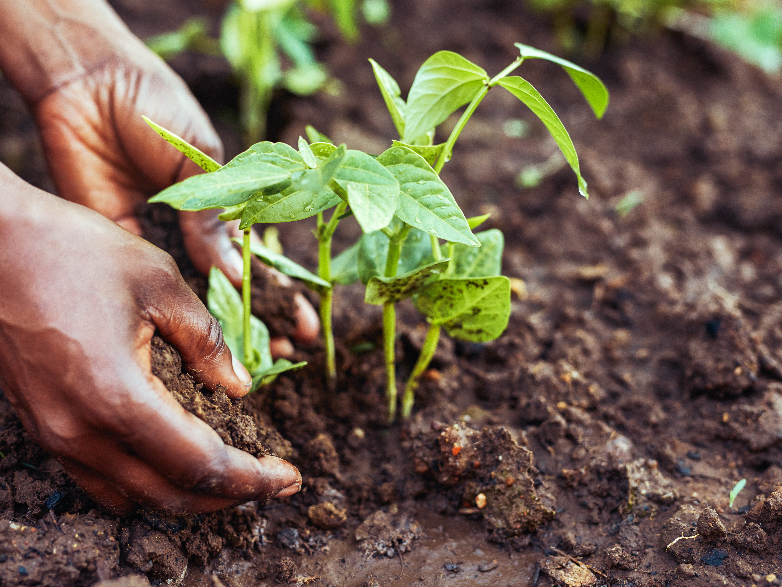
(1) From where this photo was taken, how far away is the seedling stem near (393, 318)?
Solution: I'd say 387 millimetres.
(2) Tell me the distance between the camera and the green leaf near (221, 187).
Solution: The camera is 285 millimetres from the green leaf near (221, 187).
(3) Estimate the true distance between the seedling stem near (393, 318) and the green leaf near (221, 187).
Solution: Best guess: 134 millimetres.
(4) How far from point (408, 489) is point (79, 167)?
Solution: 244 millimetres
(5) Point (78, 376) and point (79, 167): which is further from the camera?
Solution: Point (79, 167) is the more distant one.
